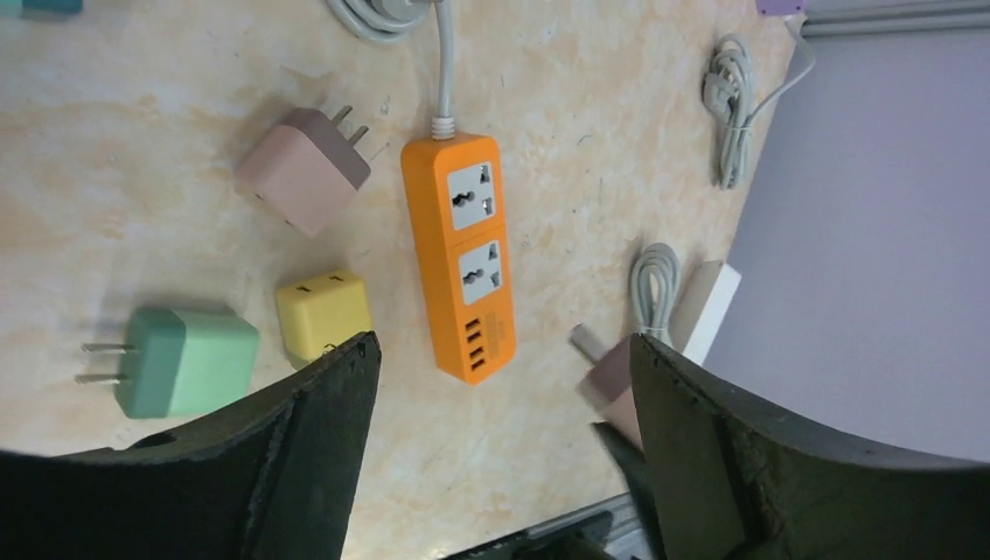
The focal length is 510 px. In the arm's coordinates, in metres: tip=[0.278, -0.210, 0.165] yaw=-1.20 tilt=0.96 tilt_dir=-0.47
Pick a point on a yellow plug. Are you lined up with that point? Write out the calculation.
Yellow plug: pixel (325, 315)
Where the gripper would land if lowered vertically: (279, 256)
Error right in the picture ≈ 0.009 m
Error up in the picture ≈ -0.027 m
Picture right, in the arm's axes = (cos(yaw), sin(yaw)) = (cos(-1.20), sin(-1.20)) = (0.362, -0.932)
Picture up, in the arm's axes = (-sin(yaw), cos(yaw)) = (0.932, 0.362)
Move = error right × picture right + error up × picture up = 0.009 × (0.362, -0.932) + (-0.027) × (0.932, 0.362) = (-0.022, -0.018) m
Target = tip + move = (0.278, -0.210) + (-0.022, -0.018) = (0.256, -0.228) m
Distance to move = √((-0.022)² + (-0.018)²) = 0.028 m
Lined up (within 0.02 m)? 0.028 ≥ 0.02, so no
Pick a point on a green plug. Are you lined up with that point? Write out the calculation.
Green plug: pixel (190, 349)
Where the gripper would land if lowered vertically: (279, 256)
Error right in the picture ≈ -0.051 m
Error up in the picture ≈ -0.025 m
Picture right, in the arm's axes = (cos(yaw), sin(yaw)) = (cos(-1.20), sin(-1.20)) = (0.362, -0.932)
Picture up, in the arm's axes = (-sin(yaw), cos(yaw)) = (0.932, 0.362)
Move = error right × picture right + error up × picture up = -0.051 × (0.362, -0.932) + (-0.025) × (0.932, 0.362) = (-0.042, 0.038) m
Target = tip + move = (0.278, -0.210) + (-0.042, 0.038) = (0.236, -0.172) m
Distance to move = √((-0.042)² + 0.038²) = 0.057 m
Lined up (within 0.02 m)? 0.057 ≥ 0.02, so no
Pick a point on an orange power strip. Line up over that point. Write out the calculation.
Orange power strip: pixel (452, 172)
Where the gripper would land if lowered vertically: (279, 256)
Error right in the picture ≈ 0.085 m
Error up in the picture ≈ 0.038 m
Picture right, in the arm's axes = (cos(yaw), sin(yaw)) = (cos(-1.20), sin(-1.20)) = (0.362, -0.932)
Picture up, in the arm's axes = (-sin(yaw), cos(yaw)) = (0.932, 0.362)
Move = error right × picture right + error up × picture up = 0.085 × (0.362, -0.932) + 0.038 × (0.932, 0.362) = (0.066, -0.065) m
Target = tip + move = (0.278, -0.210) + (0.066, -0.065) = (0.344, -0.275) m
Distance to move = √(0.066² + (-0.065)²) = 0.093 m
Lined up before moving (within 0.02 m)? 0.093 ≥ 0.02, so no
